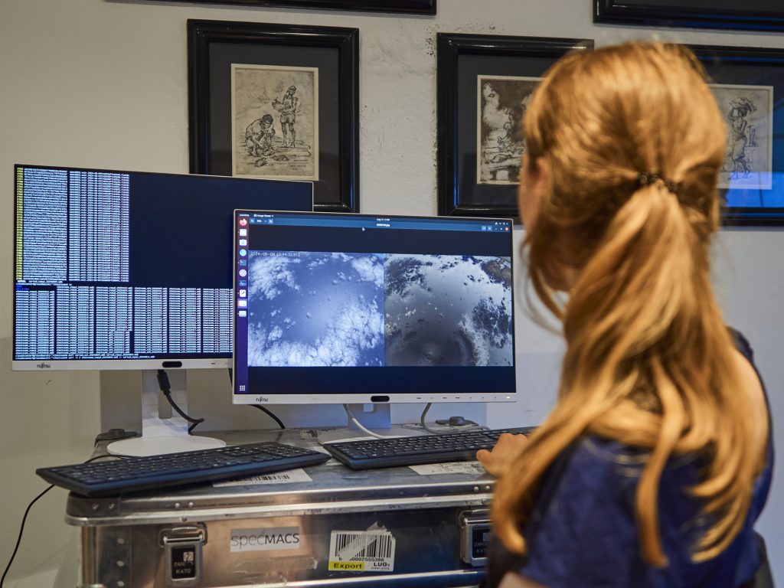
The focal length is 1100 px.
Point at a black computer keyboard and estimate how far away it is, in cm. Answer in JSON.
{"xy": [178, 468], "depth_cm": 163.7}
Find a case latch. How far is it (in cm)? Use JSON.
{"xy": [475, 536], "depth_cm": 165.8}
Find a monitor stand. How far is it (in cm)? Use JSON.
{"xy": [161, 424], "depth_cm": 197.8}
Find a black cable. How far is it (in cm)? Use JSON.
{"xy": [174, 405], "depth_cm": 198.3}
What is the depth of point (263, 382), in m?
1.909
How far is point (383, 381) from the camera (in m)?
1.956
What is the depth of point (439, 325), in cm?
197.9
